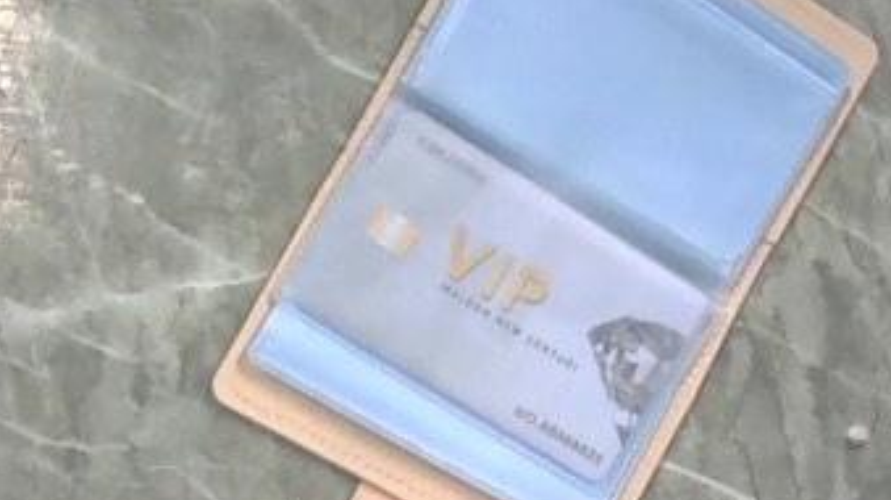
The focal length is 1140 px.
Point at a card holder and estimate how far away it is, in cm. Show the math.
Location: (487, 322)
Opposite edges: (355, 135), (718, 342)
Span in the image = √((718 − 355)² + (342 − 135)²) = 418 px
Real span ≈ 10.1 cm
Distance = focal length × real span ÷ span in the image = 1140 × 10.1 ÷ 418 = 27.5 cm
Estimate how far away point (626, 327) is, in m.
0.28
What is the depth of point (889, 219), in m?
0.30
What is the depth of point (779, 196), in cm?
28.3
